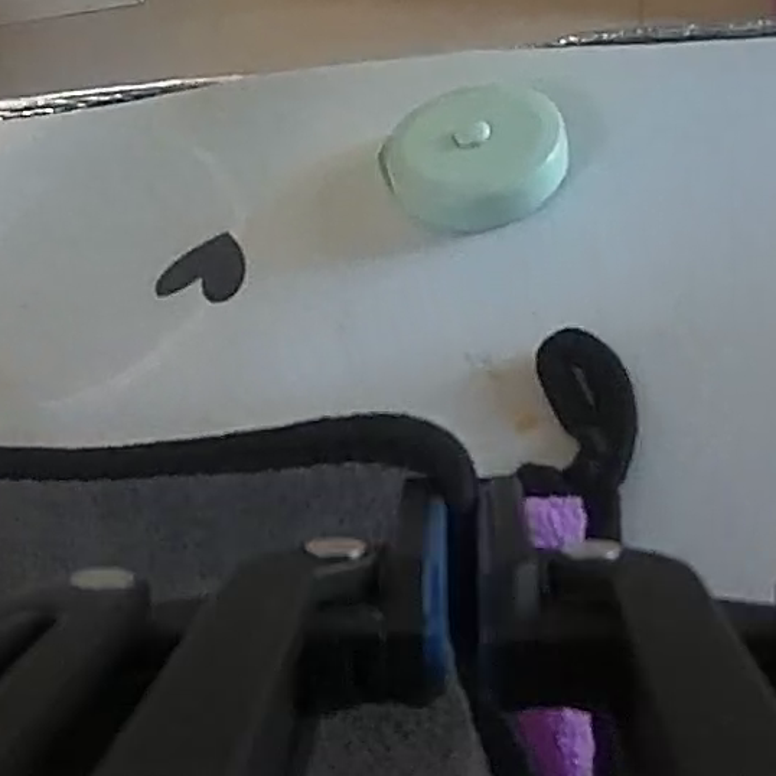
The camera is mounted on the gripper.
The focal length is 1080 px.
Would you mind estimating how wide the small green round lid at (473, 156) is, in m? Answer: 0.050 meters.
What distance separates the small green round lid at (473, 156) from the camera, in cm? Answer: 29.1 centimeters.
